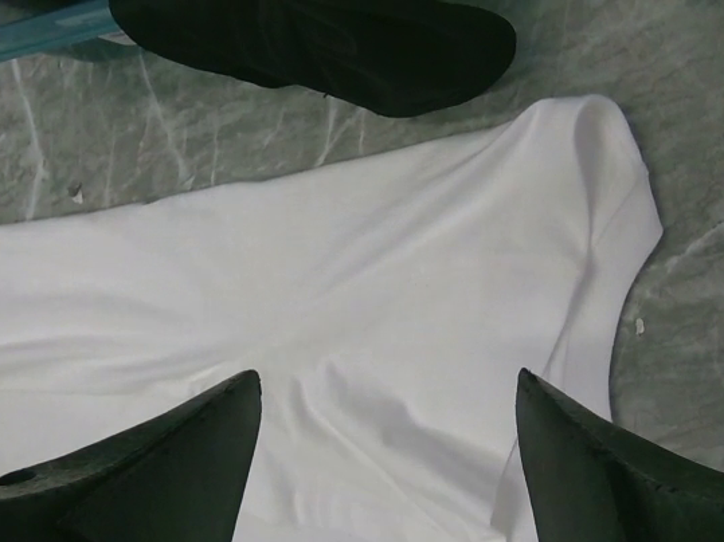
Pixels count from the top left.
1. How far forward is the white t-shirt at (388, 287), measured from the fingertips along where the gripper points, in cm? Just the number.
11.6
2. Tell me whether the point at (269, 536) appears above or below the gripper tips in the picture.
below
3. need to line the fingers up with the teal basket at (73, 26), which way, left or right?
left
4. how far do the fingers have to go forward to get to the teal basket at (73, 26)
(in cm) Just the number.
17.5
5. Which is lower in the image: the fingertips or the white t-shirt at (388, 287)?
the fingertips
